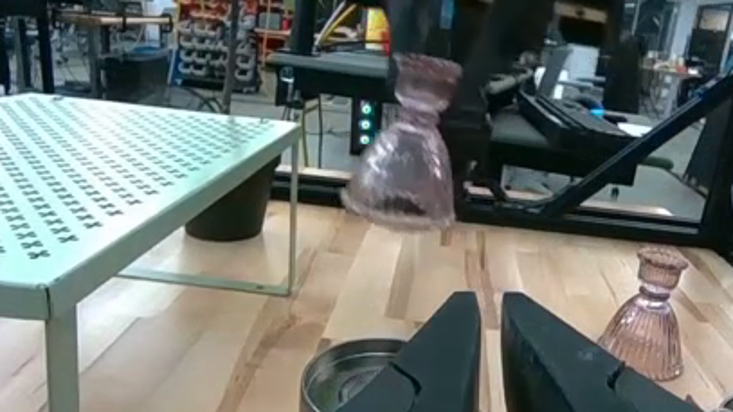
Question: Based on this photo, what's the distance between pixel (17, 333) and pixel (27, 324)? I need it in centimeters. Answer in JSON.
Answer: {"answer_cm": 1}

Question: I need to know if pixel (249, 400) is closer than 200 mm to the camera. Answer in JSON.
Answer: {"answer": false}

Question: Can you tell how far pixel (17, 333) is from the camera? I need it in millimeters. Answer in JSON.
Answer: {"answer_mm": 404}

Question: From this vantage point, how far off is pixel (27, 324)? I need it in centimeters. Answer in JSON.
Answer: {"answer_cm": 42}

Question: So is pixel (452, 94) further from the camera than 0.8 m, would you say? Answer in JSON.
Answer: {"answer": false}

